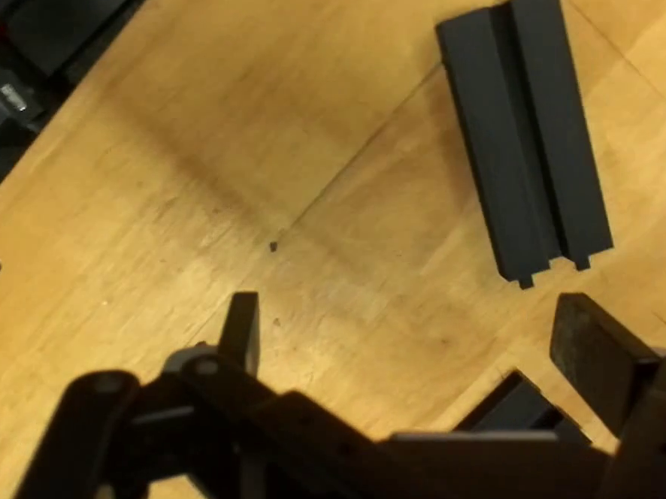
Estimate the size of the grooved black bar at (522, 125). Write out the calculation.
True size ≈ 14.6 cm
Opposite edges: (495, 6), (552, 257)
Apparent size = sqrt((552 - 495)^2 + (257 - 6)^2) = 257 px
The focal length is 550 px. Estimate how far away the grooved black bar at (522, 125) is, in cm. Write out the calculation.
Depth = focal length * true size / apparent size = 550 * 14.6 / 257 = 31.2 cm
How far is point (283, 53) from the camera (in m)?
0.305
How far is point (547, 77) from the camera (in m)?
0.301
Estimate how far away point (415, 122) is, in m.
0.314
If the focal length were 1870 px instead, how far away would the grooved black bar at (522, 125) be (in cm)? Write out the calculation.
Depth = focal length * true size / apparent size = 1870 * 14.6 / 257 = 106.2 cm
